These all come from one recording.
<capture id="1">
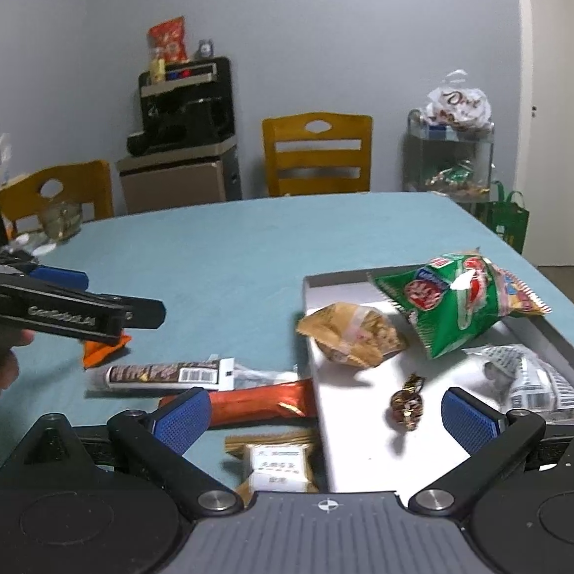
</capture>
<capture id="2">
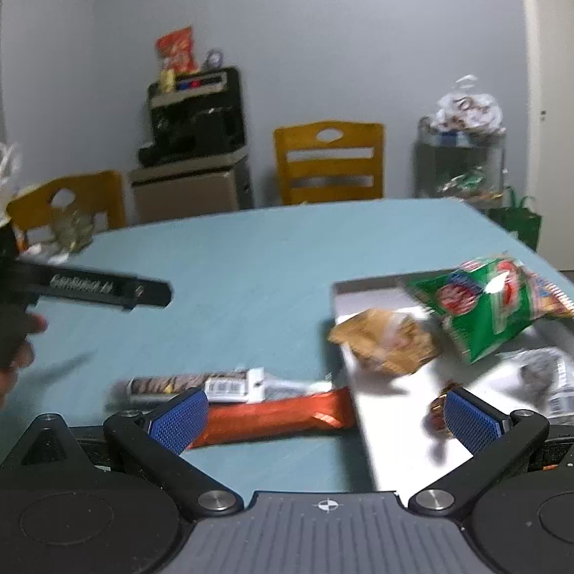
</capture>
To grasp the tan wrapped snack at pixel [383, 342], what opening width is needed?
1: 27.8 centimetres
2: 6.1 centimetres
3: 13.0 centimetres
2
